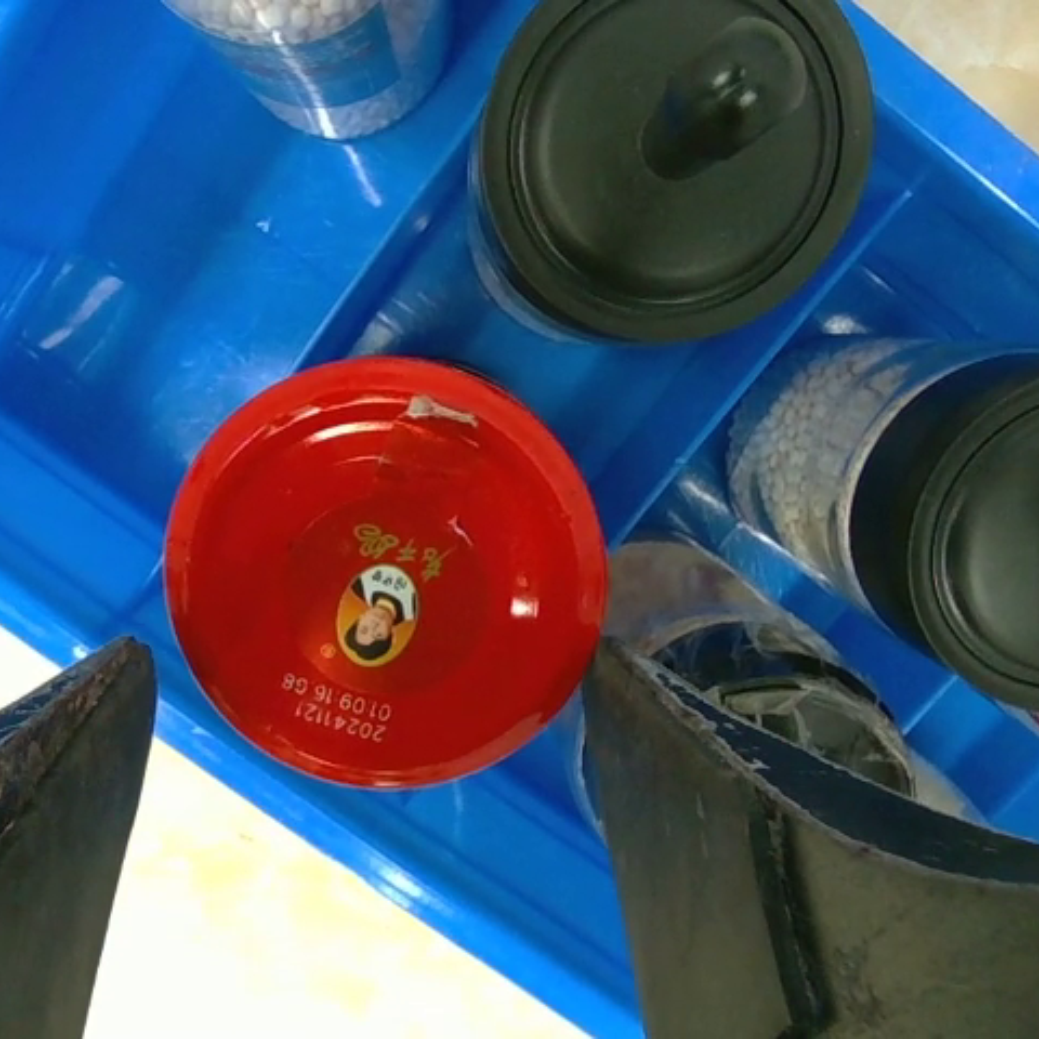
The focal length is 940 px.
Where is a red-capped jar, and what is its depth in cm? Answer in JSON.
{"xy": [388, 568], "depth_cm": 13.6}
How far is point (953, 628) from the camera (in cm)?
16.3
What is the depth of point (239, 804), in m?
0.30
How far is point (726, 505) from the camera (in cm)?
27.1
